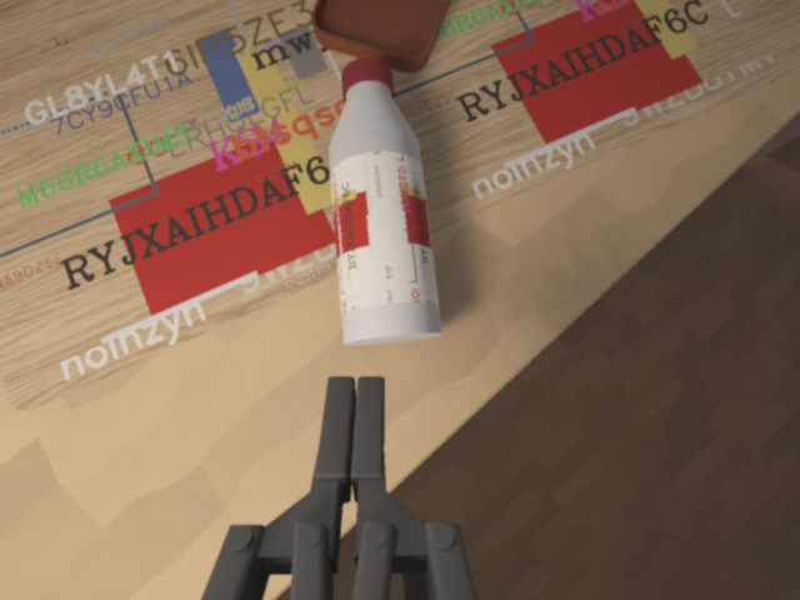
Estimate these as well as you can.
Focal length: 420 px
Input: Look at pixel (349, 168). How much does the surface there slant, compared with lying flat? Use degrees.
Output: 33
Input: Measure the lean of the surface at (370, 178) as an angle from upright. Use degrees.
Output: 83
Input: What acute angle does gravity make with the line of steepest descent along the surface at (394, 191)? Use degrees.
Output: 73
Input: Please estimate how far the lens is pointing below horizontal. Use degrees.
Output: 80
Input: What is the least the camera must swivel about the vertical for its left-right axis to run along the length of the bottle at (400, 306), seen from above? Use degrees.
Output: 84
